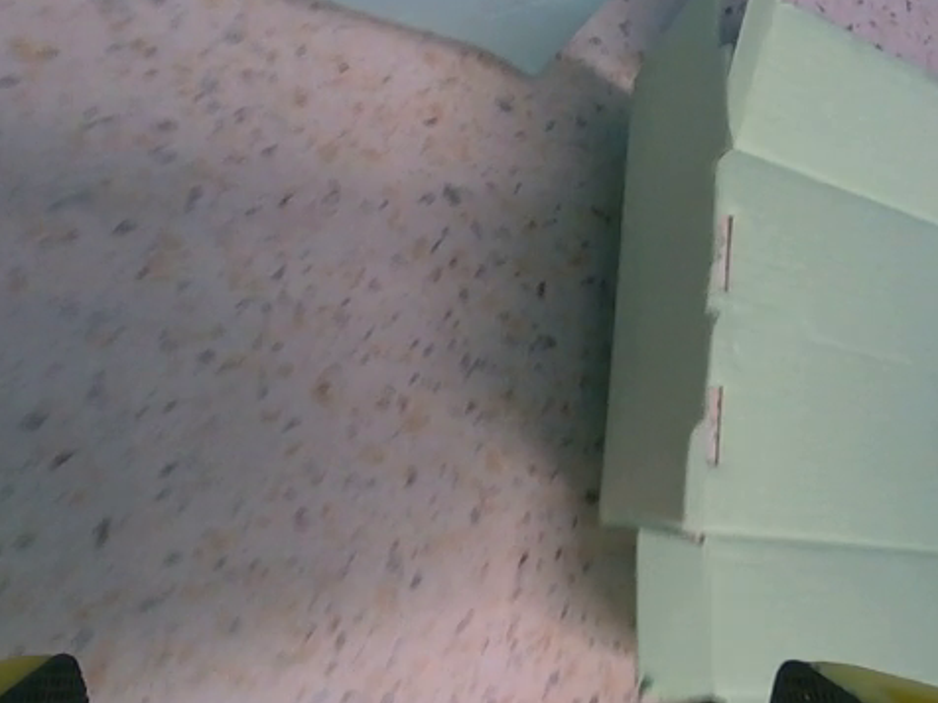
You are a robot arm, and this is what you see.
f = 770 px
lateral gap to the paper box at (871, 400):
Right 12.8 cm.
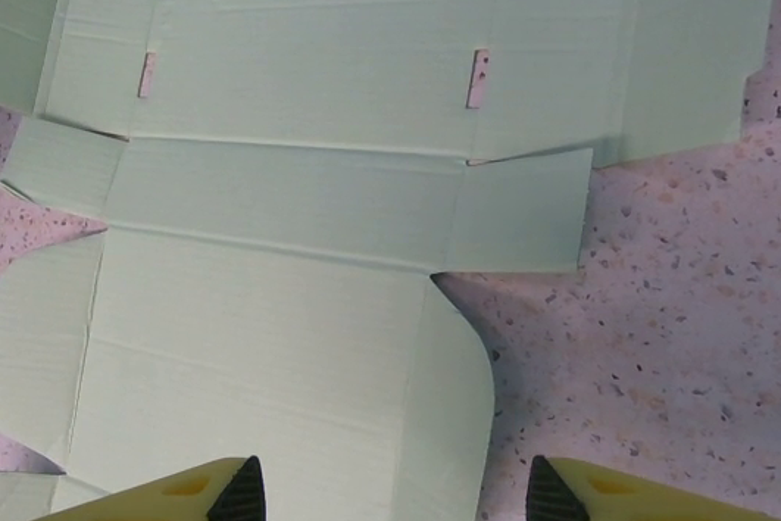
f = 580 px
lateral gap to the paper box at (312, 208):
Left 2.9 cm.
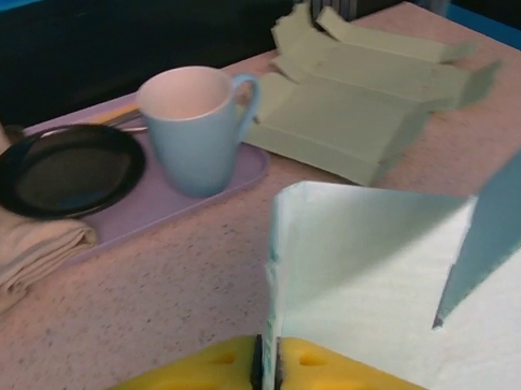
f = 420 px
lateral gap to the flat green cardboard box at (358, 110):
Right 10.6 cm.
